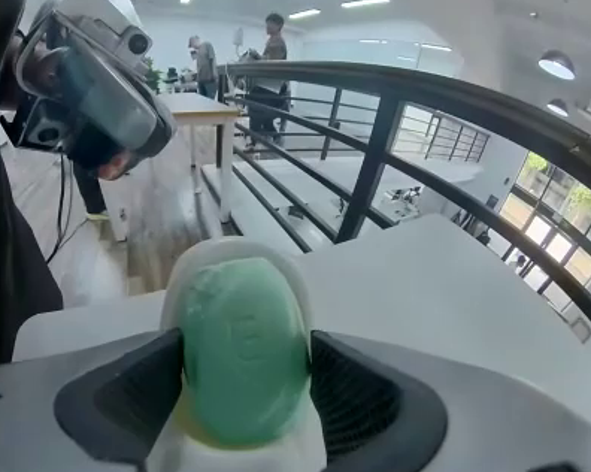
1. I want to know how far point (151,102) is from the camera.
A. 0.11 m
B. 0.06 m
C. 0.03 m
A
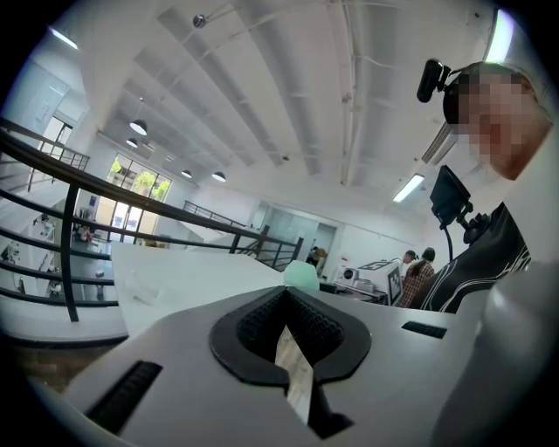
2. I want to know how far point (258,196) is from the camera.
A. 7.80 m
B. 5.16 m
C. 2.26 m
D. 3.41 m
B
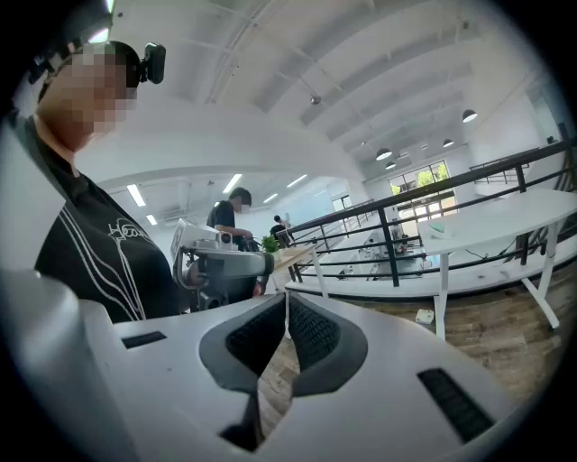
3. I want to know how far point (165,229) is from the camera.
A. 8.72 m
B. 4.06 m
B
